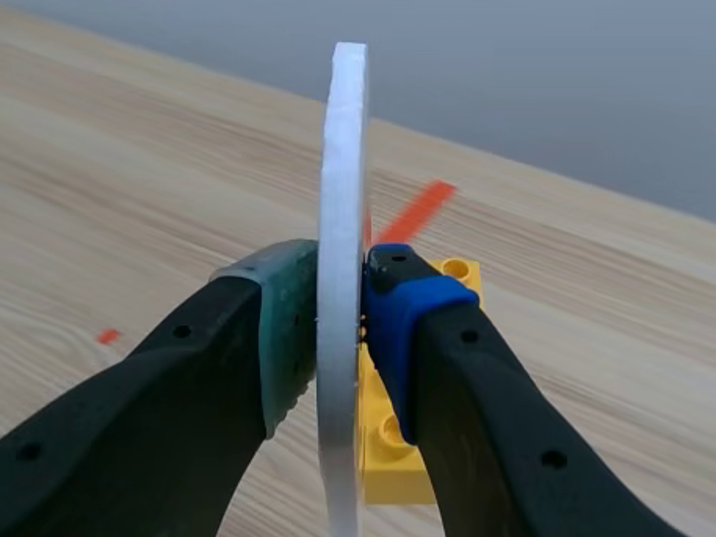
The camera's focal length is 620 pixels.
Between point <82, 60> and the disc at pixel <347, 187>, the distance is 60.2 centimetres.
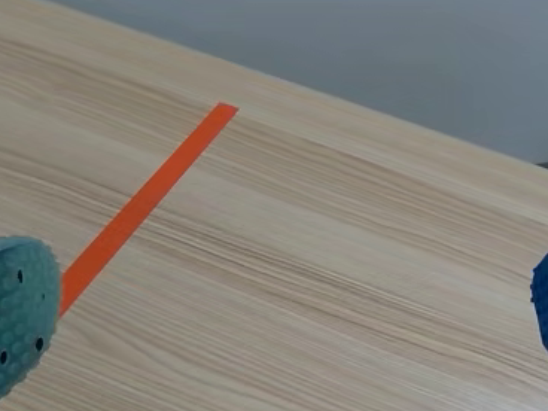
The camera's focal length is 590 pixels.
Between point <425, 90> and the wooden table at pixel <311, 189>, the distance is 82.6 centimetres.
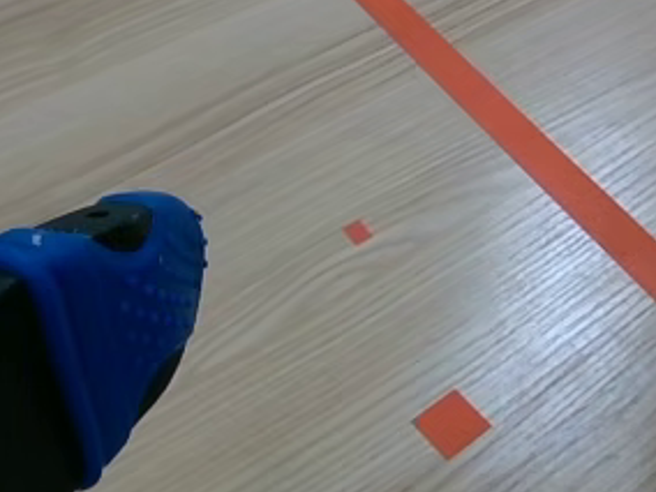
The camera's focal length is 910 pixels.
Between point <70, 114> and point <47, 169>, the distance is 3.2 centimetres.
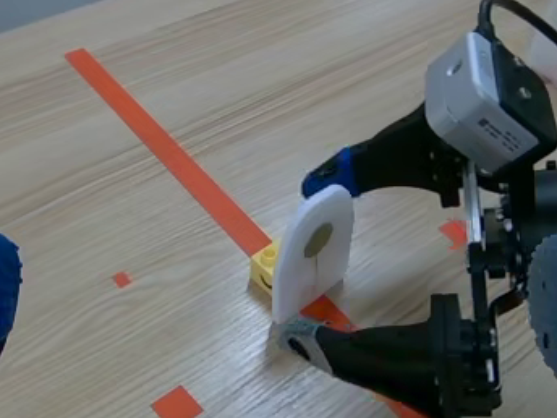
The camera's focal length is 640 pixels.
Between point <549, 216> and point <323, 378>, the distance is 14.2 centimetres.
